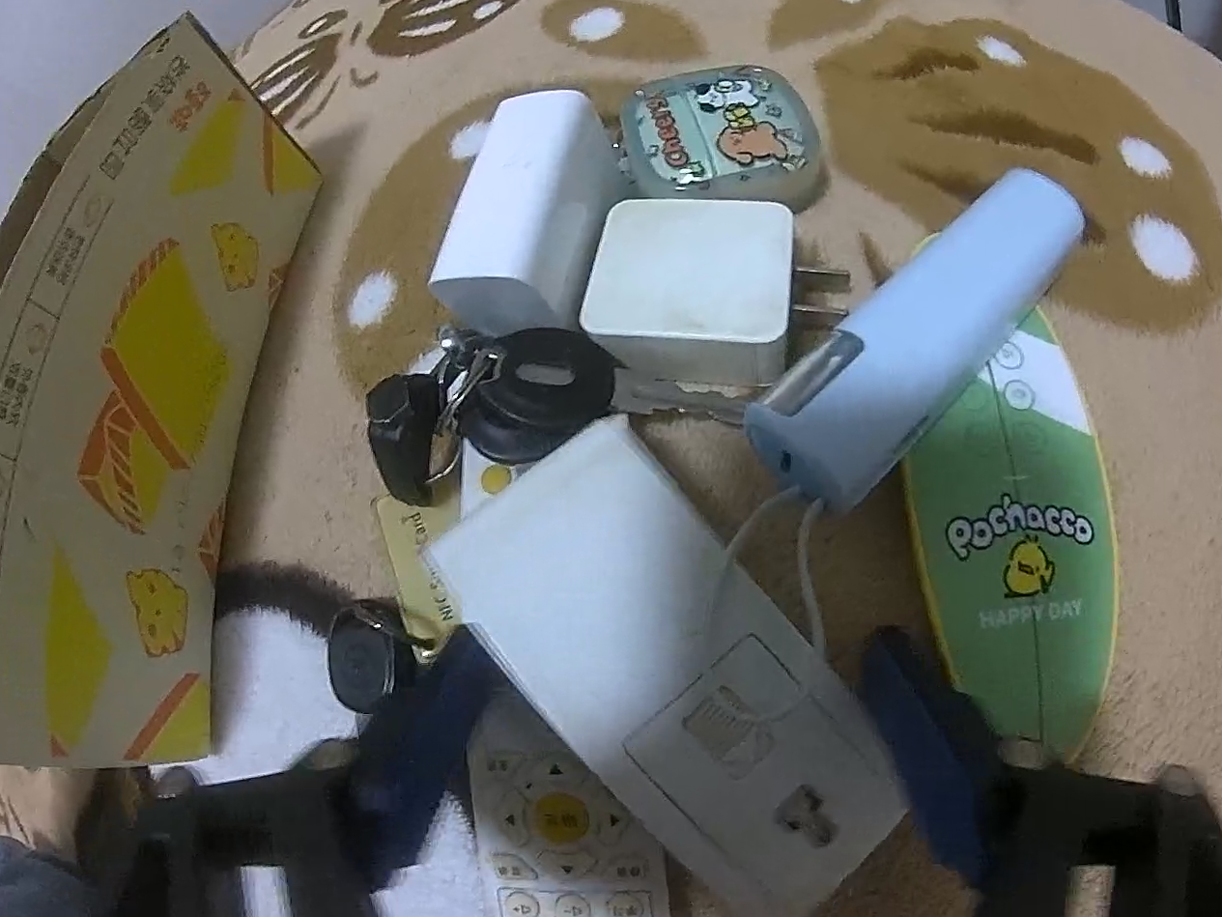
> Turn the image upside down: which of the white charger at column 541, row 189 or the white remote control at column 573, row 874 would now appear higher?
the white remote control
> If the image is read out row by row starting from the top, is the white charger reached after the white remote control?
no
